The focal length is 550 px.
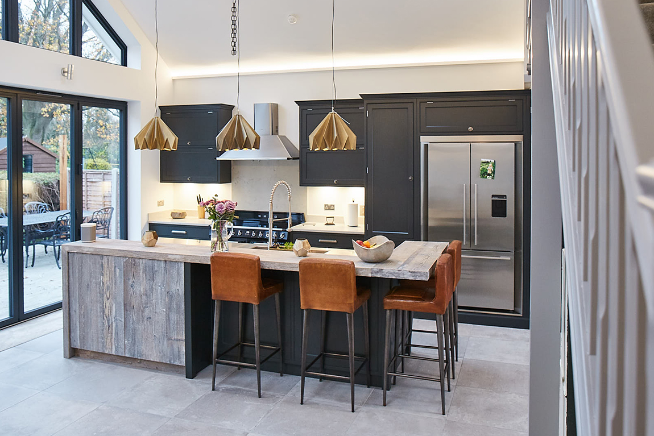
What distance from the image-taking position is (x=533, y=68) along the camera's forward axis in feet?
8.14

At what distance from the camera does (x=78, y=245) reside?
4.74m

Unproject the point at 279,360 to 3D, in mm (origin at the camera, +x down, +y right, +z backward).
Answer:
(1156, -384, -4417)

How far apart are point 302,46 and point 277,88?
739mm

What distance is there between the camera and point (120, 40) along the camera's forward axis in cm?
694

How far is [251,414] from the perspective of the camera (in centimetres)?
373

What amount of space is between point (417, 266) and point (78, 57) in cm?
467

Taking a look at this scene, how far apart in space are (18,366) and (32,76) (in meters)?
2.90

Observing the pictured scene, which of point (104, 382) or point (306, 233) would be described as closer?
point (104, 382)

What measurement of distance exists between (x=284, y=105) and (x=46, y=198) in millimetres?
3106

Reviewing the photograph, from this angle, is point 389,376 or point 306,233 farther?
point 306,233

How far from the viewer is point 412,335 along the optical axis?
5.33 m

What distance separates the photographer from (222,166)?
24.3ft

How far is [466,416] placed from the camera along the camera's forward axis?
3696 millimetres

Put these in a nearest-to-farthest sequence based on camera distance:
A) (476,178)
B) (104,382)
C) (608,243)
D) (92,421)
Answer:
(608,243) < (92,421) < (104,382) < (476,178)

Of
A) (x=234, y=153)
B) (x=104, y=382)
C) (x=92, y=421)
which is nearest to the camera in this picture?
(x=92, y=421)

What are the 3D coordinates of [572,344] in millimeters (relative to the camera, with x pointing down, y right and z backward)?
(308, 596, -1320)

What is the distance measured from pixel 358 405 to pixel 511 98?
3.57 m

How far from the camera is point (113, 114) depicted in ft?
22.8

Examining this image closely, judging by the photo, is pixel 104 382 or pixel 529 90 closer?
pixel 104 382

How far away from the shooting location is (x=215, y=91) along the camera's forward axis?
765 cm

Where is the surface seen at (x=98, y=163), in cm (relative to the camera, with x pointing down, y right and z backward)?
(-67, -282, -673)

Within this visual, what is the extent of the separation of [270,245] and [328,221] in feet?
7.04
